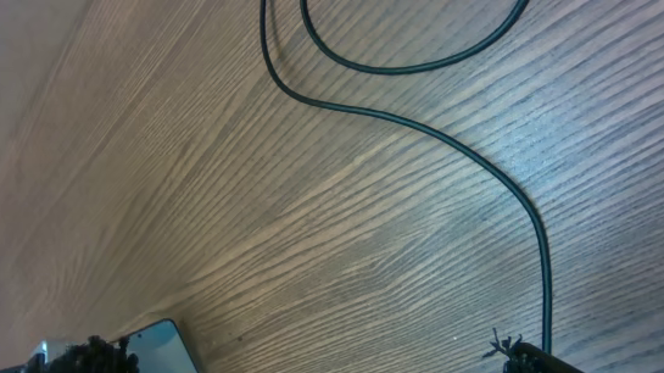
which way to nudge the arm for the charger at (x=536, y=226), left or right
Right
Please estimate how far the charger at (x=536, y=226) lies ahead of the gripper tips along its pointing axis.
Around 137 mm
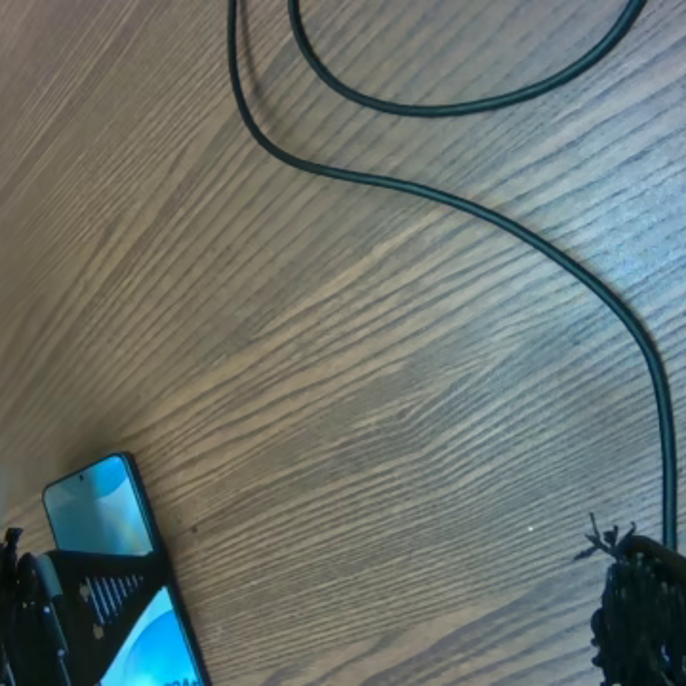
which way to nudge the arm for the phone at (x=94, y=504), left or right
Left
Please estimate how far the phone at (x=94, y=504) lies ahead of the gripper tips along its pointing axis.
Around 242 mm
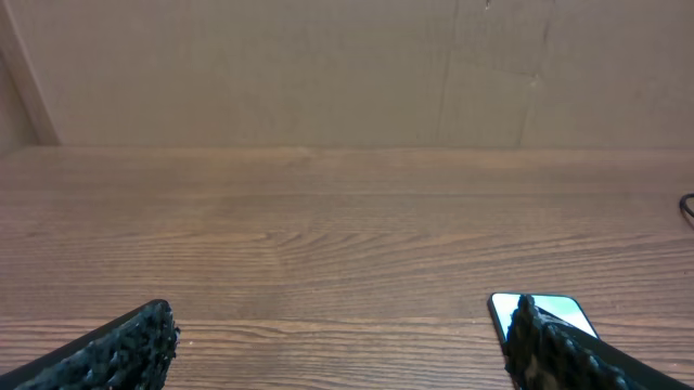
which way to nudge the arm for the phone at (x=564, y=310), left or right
Right
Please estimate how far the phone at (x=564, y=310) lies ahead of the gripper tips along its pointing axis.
Around 153 mm
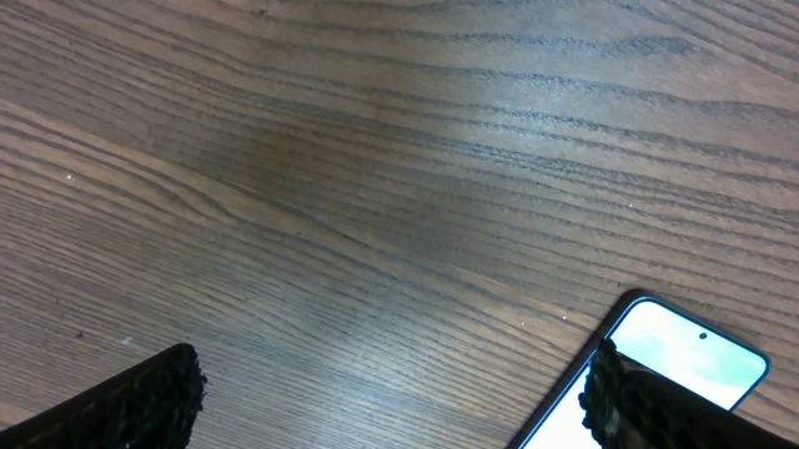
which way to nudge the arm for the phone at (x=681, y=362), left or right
Right
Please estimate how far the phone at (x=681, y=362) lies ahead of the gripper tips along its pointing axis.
Around 68 mm
